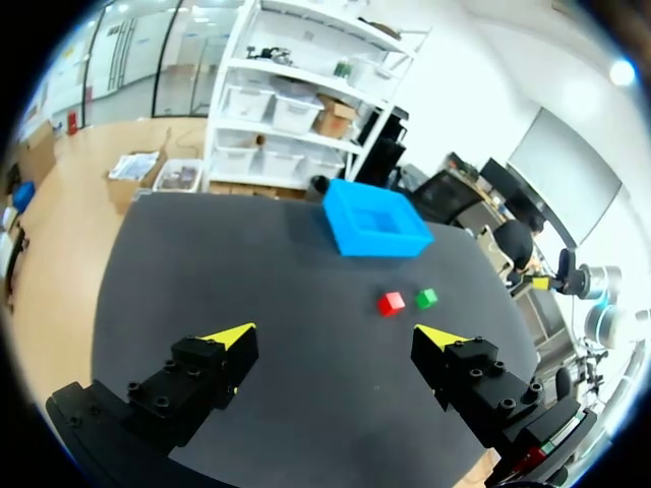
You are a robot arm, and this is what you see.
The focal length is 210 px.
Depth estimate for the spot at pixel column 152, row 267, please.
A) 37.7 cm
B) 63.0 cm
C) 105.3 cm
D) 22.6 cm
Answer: D
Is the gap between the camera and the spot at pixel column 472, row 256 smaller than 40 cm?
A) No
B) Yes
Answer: A
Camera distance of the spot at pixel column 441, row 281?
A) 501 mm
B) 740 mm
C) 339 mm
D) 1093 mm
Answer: A
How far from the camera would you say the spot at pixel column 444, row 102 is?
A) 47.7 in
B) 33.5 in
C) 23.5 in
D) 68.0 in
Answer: D
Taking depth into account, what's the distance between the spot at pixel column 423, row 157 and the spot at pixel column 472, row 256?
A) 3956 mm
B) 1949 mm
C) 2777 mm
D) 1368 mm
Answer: B
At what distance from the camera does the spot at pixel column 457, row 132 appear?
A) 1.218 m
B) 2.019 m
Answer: B
